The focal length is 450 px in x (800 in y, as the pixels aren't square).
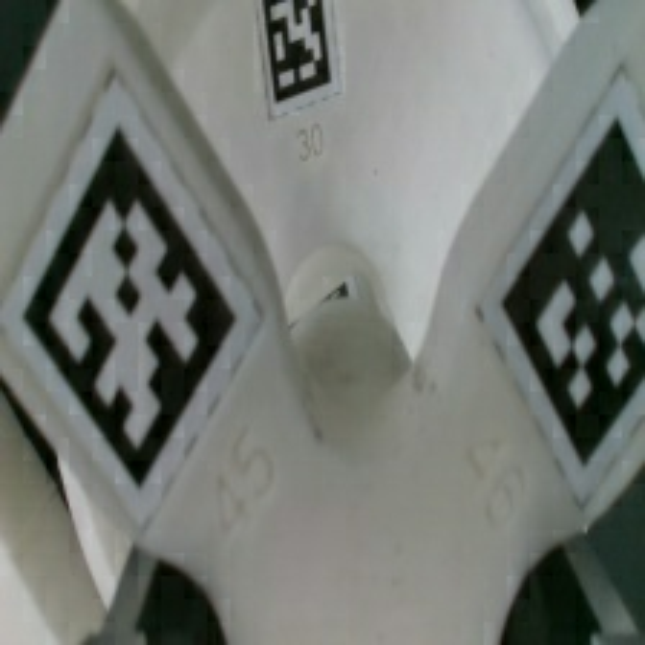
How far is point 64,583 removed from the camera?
0.548ft

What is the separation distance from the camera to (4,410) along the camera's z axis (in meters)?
0.17

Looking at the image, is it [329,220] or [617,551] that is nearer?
[329,220]

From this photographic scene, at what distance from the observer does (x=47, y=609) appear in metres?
0.16

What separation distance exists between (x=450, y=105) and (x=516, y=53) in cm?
2.0

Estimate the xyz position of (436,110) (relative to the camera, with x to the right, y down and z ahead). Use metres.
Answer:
(0.032, -0.035, 0.136)

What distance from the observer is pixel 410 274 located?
14.1cm

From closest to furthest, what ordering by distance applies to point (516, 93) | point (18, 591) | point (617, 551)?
1. point (516, 93)
2. point (18, 591)
3. point (617, 551)

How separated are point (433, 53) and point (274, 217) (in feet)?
0.20

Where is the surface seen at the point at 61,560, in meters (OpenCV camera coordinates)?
(-0.098, 0.051, 0.169)

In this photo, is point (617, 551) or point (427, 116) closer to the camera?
point (427, 116)

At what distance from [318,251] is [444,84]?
47 mm

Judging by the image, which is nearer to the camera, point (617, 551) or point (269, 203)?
point (269, 203)

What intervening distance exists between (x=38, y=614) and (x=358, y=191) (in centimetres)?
13.7

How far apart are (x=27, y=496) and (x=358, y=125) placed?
143mm

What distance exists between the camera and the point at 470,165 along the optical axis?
137mm

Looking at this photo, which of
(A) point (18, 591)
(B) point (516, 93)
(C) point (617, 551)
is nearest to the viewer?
(B) point (516, 93)

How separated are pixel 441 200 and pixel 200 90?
7.4 centimetres

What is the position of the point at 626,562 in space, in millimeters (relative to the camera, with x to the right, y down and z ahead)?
(126, 58, 192)

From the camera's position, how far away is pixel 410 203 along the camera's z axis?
0.14 meters

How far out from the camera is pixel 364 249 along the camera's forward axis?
0.14m

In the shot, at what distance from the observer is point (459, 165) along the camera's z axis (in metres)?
0.14

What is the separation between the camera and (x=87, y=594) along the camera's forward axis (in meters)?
0.17
